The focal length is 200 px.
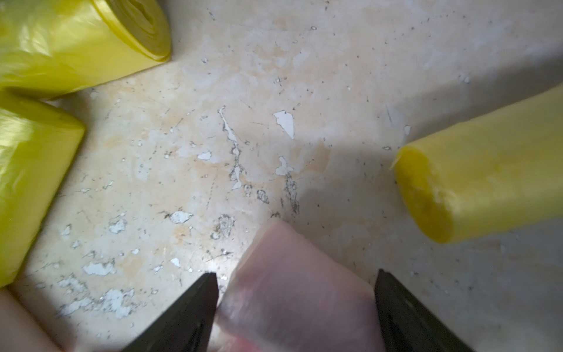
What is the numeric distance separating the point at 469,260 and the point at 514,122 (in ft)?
0.252

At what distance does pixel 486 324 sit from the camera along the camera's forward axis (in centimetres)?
11.5

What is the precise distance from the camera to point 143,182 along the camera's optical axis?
0.150 metres

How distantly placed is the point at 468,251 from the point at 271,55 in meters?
0.171

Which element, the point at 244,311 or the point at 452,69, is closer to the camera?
the point at 244,311

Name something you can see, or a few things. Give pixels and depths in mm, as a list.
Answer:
- pink roll (298, 289): 85 mm

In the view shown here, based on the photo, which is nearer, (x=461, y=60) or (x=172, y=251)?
(x=461, y=60)

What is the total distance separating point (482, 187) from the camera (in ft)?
0.260

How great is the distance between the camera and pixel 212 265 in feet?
0.463

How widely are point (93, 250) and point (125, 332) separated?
64 millimetres

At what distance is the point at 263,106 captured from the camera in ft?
0.452

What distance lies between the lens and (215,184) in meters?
0.142

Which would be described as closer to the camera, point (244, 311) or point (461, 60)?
point (244, 311)

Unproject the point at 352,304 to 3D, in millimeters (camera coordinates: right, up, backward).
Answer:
(27, -54, -86)

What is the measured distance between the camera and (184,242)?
0.145 meters

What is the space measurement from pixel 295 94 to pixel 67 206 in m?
0.201

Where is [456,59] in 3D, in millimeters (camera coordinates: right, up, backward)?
(101, 64, -120)

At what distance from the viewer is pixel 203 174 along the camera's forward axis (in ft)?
0.470
